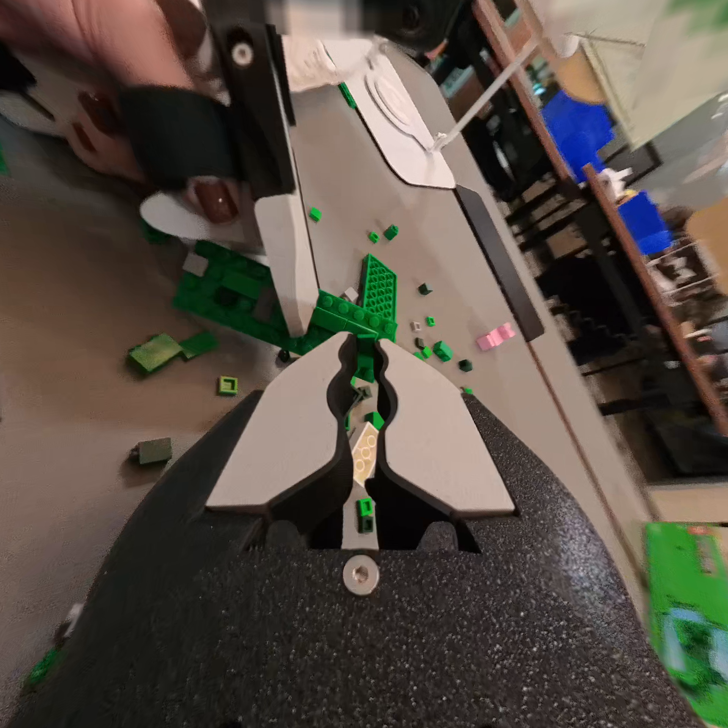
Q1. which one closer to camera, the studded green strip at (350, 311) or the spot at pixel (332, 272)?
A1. Going with the studded green strip at (350, 311).

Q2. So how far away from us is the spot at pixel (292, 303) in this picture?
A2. About 4.8 in from the camera.

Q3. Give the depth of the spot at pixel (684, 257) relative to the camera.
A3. The depth is 48.4 in.

